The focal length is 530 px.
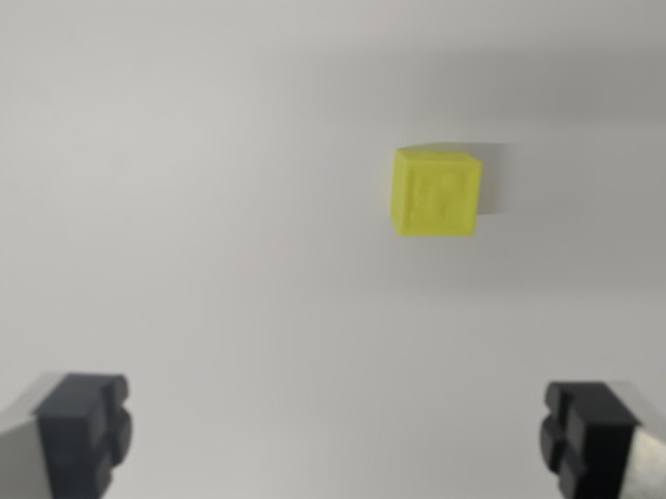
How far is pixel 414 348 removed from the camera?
1.511 ft

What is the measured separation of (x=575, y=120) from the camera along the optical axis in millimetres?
407

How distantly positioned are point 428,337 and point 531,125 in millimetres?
193

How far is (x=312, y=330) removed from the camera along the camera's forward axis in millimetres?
453

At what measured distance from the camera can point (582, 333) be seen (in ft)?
1.51

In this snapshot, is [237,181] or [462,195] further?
[237,181]

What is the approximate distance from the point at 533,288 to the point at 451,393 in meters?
0.12

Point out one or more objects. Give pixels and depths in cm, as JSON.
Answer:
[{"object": "pale worktop", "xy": [208, 208], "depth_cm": 42.1}, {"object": "yellow cube", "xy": [437, 192], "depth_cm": 37.1}]

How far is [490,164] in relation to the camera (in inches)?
16.36

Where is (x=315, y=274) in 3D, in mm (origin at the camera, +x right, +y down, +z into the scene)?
(-21, 20, 439)

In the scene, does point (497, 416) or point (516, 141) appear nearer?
point (516, 141)

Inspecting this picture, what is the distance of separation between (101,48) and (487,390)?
0.42 metres

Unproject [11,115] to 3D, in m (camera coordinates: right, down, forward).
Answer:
(-0.247, -0.102, 0.399)

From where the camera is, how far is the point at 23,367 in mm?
456

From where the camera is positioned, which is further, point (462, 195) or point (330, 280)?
point (330, 280)

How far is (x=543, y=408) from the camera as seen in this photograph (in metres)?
0.48

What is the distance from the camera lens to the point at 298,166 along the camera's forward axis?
413mm

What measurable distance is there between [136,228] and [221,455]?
0.733ft
